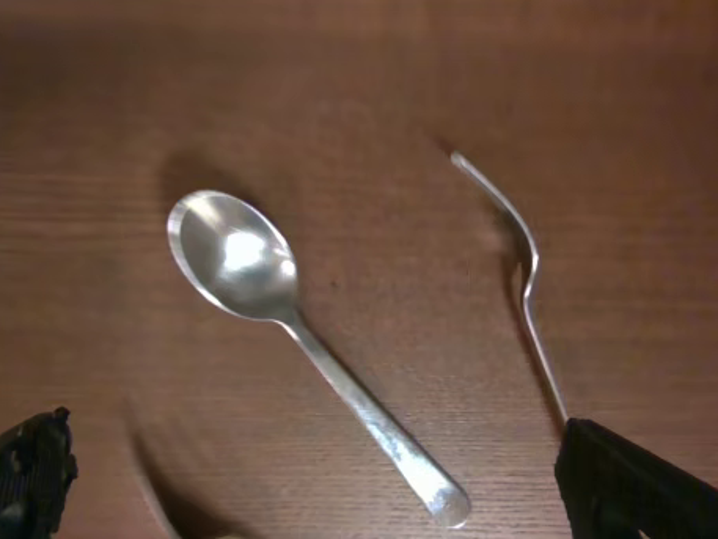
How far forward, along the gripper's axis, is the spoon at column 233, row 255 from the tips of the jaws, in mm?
134
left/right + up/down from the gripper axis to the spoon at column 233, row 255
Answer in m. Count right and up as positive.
[-0.035, -0.024]
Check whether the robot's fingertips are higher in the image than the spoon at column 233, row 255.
no
